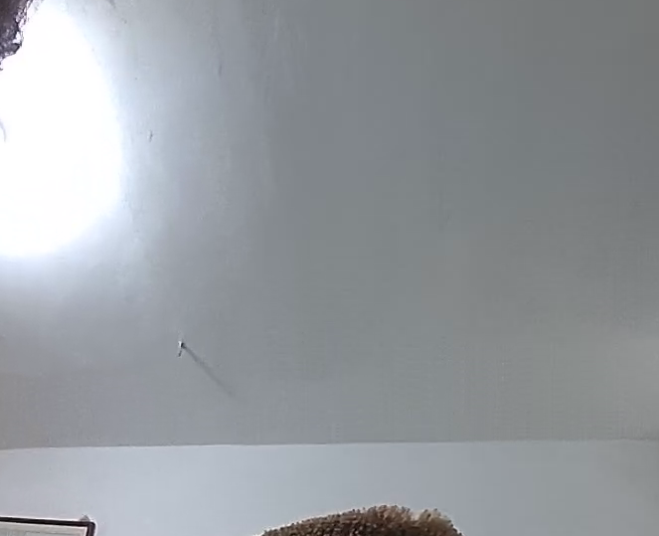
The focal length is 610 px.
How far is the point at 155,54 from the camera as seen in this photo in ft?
4.632

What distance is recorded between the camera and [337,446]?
2580mm

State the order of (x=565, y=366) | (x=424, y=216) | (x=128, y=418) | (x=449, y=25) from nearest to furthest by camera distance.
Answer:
1. (x=449, y=25)
2. (x=424, y=216)
3. (x=565, y=366)
4. (x=128, y=418)

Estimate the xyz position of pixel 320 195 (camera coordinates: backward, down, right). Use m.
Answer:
(-1.673, -0.199, -0.030)

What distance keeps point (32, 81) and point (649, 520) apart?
270.3 centimetres

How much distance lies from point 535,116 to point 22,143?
55.15 inches

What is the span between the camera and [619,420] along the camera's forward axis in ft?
7.424

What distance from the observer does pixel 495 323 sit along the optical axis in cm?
195.5

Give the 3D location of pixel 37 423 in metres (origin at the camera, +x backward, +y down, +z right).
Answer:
(-2.705, 0.633, -1.471)

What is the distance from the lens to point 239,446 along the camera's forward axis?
266.4cm

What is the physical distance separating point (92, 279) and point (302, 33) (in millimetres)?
1111

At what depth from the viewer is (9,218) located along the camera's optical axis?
182.7 cm

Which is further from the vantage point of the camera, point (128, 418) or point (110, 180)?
point (128, 418)

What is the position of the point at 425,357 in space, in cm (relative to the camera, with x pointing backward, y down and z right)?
(-210.9, 31.4, 33.9)

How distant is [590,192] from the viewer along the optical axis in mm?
1547

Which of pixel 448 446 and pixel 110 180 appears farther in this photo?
pixel 448 446

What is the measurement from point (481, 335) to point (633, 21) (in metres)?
1.166

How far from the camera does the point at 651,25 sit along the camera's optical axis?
1192mm

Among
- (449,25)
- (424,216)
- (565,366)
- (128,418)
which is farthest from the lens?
(128,418)

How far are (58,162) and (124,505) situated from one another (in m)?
1.614

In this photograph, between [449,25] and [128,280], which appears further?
[128,280]

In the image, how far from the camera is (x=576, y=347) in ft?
6.525

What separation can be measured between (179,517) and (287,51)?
1954mm
